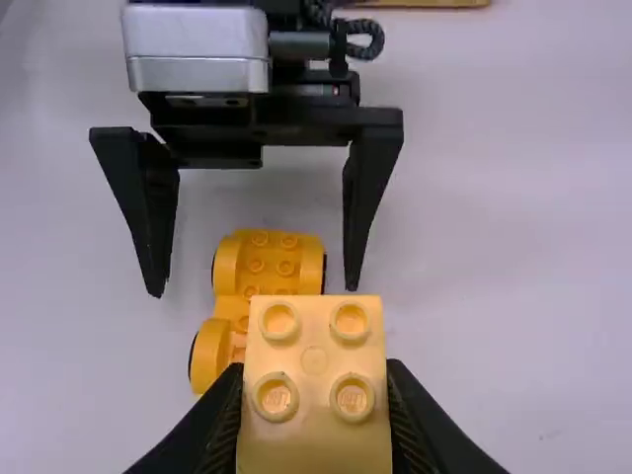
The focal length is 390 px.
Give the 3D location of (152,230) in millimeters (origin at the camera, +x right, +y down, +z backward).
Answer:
(-76, -5, -178)

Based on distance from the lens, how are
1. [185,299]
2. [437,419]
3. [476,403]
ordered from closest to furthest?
[437,419] < [476,403] < [185,299]

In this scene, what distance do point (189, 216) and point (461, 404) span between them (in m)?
0.190

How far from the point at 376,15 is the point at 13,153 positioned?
1.085 ft

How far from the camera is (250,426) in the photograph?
81 millimetres

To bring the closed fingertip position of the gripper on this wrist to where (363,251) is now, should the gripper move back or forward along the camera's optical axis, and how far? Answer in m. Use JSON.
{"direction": "forward", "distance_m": 0.090}

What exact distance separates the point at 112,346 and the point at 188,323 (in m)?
0.040

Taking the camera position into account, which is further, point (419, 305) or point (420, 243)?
point (420, 243)

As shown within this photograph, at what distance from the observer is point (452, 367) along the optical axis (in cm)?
20.3

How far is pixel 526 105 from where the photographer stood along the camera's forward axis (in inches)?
12.35

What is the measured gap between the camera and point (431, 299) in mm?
222

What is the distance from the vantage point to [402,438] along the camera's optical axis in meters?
0.077

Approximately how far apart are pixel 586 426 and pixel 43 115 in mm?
399

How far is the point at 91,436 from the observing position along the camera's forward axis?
180 millimetres

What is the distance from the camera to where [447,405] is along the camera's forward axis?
193 mm

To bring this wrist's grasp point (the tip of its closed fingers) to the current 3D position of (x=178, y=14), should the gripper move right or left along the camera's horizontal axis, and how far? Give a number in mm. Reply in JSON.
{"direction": "left", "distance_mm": 39}

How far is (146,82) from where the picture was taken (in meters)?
0.114

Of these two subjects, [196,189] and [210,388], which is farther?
[196,189]

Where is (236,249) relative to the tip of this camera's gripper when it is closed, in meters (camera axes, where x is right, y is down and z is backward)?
(-0.042, -0.031, -0.102)

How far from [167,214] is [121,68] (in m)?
0.198

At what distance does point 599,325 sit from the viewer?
217 mm

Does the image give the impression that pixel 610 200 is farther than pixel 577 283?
Yes

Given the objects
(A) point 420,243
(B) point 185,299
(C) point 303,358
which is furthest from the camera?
(A) point 420,243

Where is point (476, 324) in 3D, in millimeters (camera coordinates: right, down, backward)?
(89, 46, -215)

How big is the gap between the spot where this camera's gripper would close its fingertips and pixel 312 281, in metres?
0.100

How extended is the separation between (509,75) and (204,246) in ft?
0.963

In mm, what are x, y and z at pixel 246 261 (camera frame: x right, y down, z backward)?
(-37, 10, -201)
